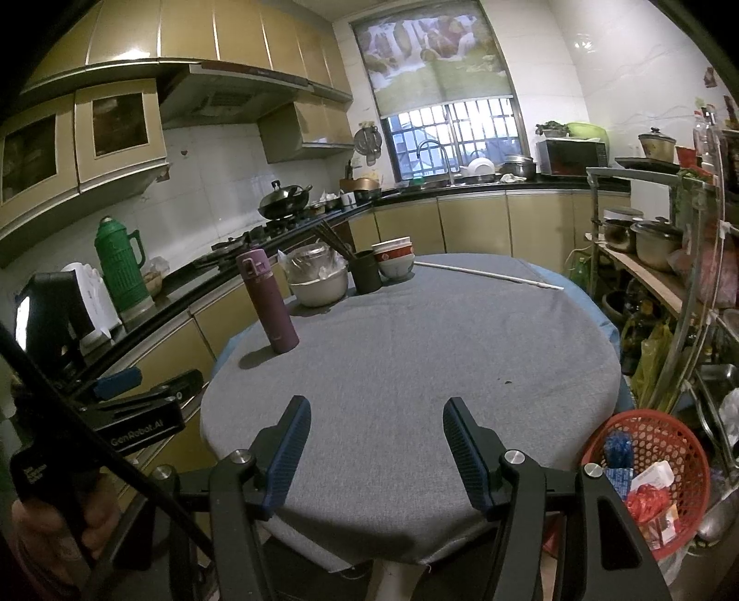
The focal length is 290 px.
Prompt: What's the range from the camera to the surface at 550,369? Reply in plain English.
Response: About 34.8 cm.

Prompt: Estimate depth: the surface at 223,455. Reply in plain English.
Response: Somewhere near 34.6 cm.

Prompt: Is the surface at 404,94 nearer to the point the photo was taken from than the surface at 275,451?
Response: No.

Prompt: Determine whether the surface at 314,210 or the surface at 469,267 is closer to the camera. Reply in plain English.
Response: That's the surface at 469,267.

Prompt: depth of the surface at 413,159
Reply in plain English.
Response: Depth: 210.1 cm.

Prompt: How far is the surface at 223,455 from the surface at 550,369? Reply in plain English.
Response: Somewhere around 49.4 cm.

